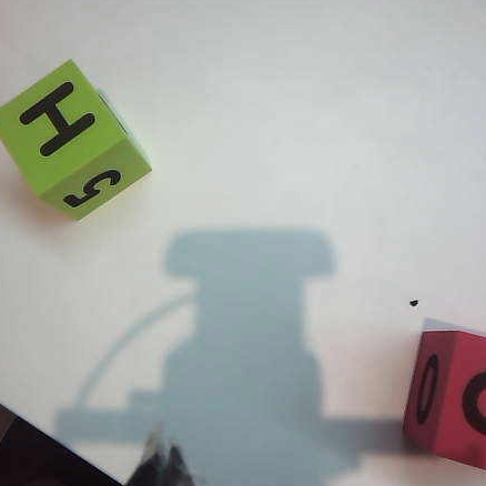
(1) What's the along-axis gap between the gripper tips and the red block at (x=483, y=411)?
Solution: 7.9 cm
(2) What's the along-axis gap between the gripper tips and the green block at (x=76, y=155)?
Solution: 16.5 cm
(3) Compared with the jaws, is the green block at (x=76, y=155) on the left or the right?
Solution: left
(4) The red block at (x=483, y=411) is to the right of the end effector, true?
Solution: yep
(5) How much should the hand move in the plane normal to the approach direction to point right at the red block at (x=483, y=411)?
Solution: right: 11.4 cm / down: 7.3 cm
